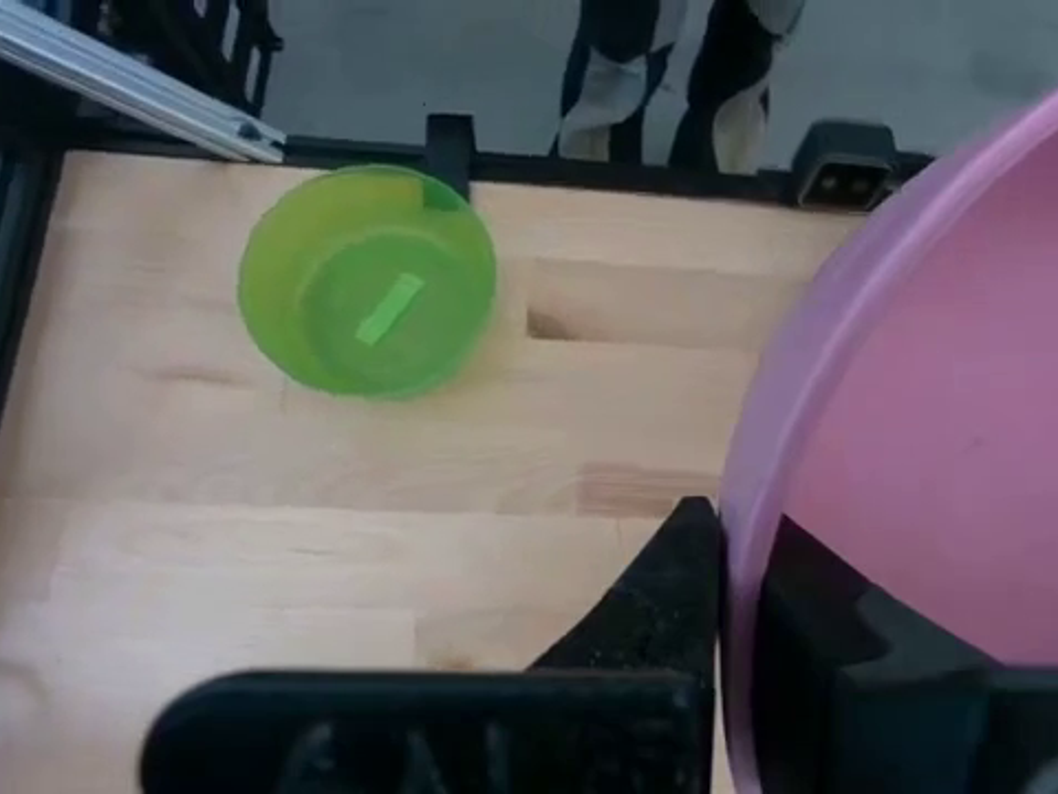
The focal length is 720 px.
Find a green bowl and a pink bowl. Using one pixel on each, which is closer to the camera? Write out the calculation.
Green bowl: pixel (364, 296), depth ≈ 38.0 cm
Pink bowl: pixel (1041, 422), depth ≈ 13.7 cm
Depths: 13.7 < 38.0
Closer to the camera: pink bowl
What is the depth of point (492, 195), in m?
0.408
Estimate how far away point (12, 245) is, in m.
0.349
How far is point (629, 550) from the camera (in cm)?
36.6
